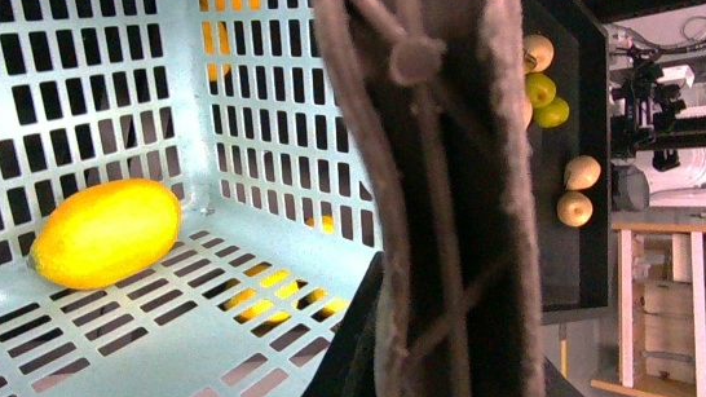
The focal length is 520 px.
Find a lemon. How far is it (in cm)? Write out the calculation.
Location: (107, 233)
Endpoints: (86, 189), (127, 277)
Size in the image = √((127 - 86)² + (277 - 189)²) = 97 px
Actual size ≈ 5.5 cm
Depth = focal length × actual size / size in the image = 520 × 5.5 / 97 = 29.5 cm
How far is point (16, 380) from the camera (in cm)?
23.7
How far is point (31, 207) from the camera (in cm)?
28.8
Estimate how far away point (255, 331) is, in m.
0.269
